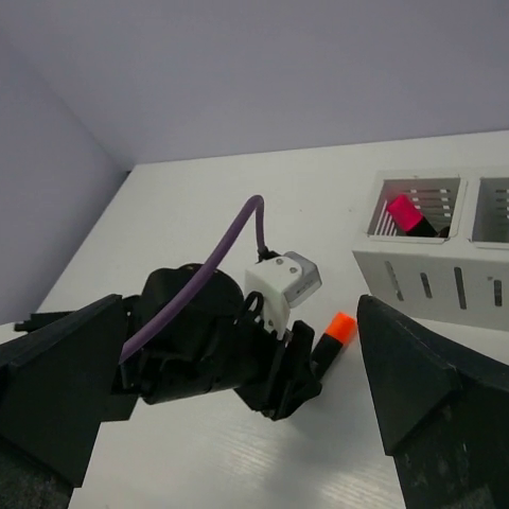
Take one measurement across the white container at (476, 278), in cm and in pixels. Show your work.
Actual size ≈ 16.0 cm
Edges: (469, 169), (469, 325)
Size in pixels = 325 − 169 = 156 px
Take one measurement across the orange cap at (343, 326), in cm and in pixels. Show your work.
Actual size ≈ 3.2 cm
Edges: (336, 338), (350, 316)
Size in pixels = √((350 − 336)² + (338 − 316)²) = 26 px
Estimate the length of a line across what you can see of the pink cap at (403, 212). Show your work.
Actual size ≈ 3.3 cm
Edges: (394, 201), (414, 225)
Size in pixels = √((414 − 394)² + (225 − 201)²) = 31 px
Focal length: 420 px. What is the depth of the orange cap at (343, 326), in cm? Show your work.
Depth = focal length × actual size / size in pixels = 420 × 3.2 / 26 = 51.7 cm
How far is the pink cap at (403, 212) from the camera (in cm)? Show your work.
Depth = focal length × actual size / size in pixels = 420 × 3.3 / 31 = 44.7 cm
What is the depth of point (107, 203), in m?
0.995
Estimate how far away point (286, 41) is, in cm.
59.1
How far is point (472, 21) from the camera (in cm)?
48.4
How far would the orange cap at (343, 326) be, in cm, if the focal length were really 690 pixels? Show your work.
Depth = focal length × actual size / size in pixels = 690 × 3.2 / 26 = 84.9 cm
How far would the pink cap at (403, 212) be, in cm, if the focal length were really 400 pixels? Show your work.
Depth = focal length × actual size / size in pixels = 400 × 3.3 / 31 = 42.6 cm
